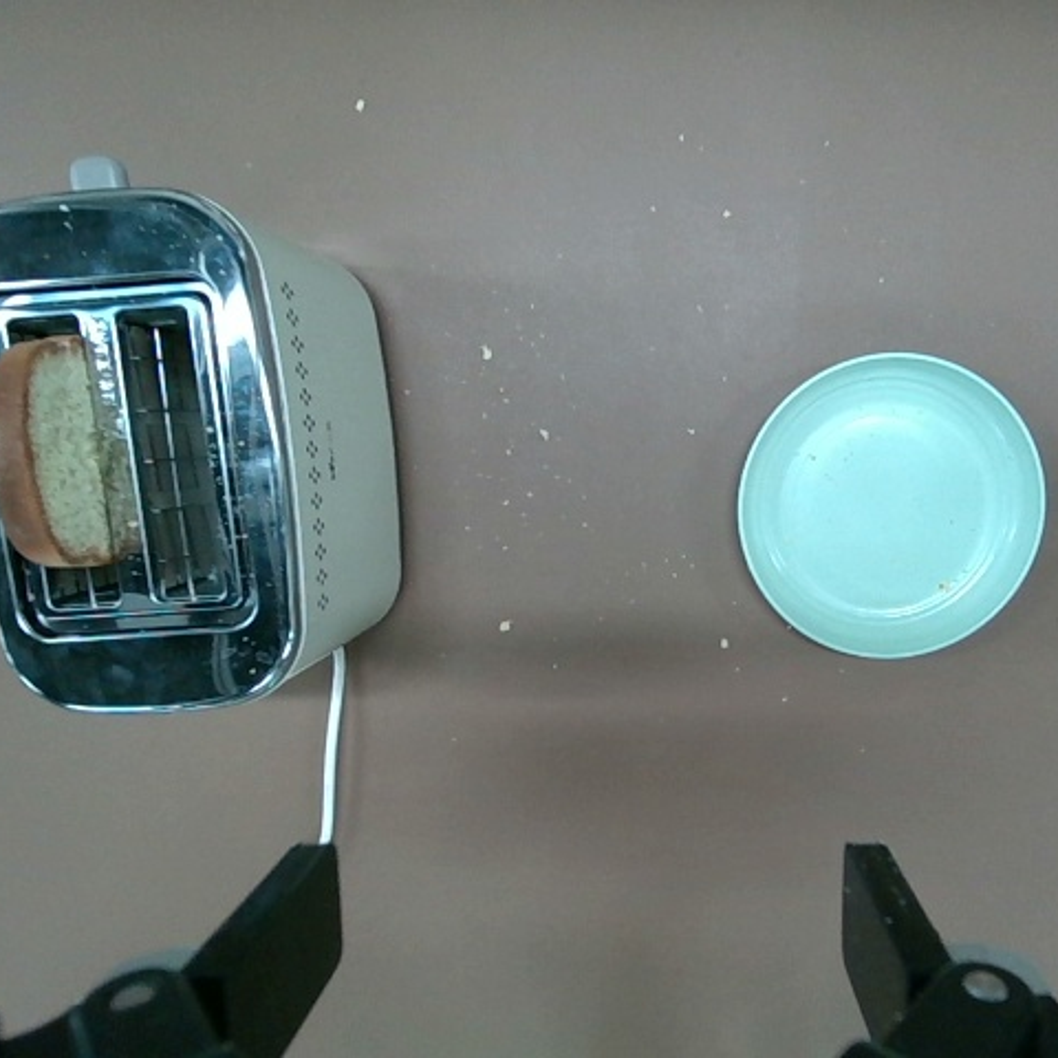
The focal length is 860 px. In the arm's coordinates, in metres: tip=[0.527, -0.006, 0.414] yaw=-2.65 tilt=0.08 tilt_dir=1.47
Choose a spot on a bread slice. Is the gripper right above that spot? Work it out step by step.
Bread slice: at (56, 450)
Where the gripper would land: (660, 536)
Error right in the picture ≈ -0.253 m
Error up in the picture ≈ 0.073 m
Picture right, in the arm's axes = (cos(yaw), sin(yaw)) = (cos(-2.65), sin(-2.65)) = (-0.882, -0.472)
Picture up, in the arm's axes = (-sin(yaw), cos(yaw)) = (0.472, -0.882)
Move = error right × picture right + error up × picture up = -0.253 × (-0.882, -0.472) + 0.073 × (0.472, -0.882) = (0.258, 0.055) m
Goal = tip + move = (0.527, -0.006) + (0.258, 0.055) = (0.785, 0.049) m
Length of the move = √(0.258² + 0.055²) = 0.264 m
Lined up (within 0.02 m)? 0.264 ≥ 0.02, so no
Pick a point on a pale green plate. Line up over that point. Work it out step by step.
Pale green plate: at (893, 474)
Where the gripper would land: (660, 536)
Error right in the picture ≈ 0.156 m
Error up in the picture ≈ 0.039 m
Picture right, in the arm's axes = (cos(yaw), sin(yaw)) = (cos(-2.65), sin(-2.65)) = (-0.882, -0.472)
Picture up, in the arm's axes = (-sin(yaw), cos(yaw)) = (0.472, -0.882)
Move = error right × picture right + error up × picture up = 0.156 × (-0.882, -0.472) + 0.039 × (0.472, -0.882) = (-0.119, -0.108) m
Goal = tip + move = (0.527, -0.006) + (-0.119, -0.108) = (0.408, -0.114) m
Length of the move = √((-0.119)² + (-0.108)²) = 0.161 m
Lined up to begin with (within 0.02 m)? 0.161 ≥ 0.02, so no
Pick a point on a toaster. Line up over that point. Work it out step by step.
Toaster: at (236, 373)
Where the gripper would land: (660, 536)
Error right in the picture ≈ -0.187 m
Error up in the picture ≈ 0.106 m
Picture right, in the arm's axes = (cos(yaw), sin(yaw)) = (cos(-2.65), sin(-2.65)) = (-0.882, -0.472)
Picture up, in the arm's axes = (-sin(yaw), cos(yaw)) = (0.472, -0.882)
Move = error right × picture right + error up × picture up = -0.187 × (-0.882, -0.472) + 0.106 × (0.472, -0.882) = (0.215, -0.005) m
Goal = tip + move = (0.527, -0.006) + (0.215, -0.005) = (0.742, -0.011) m
Length of the move = √(0.215² + (-0.005)²) = 0.215 m
Lined up to begin with (within 0.02 m)? 0.215 ≥ 0.02, so no
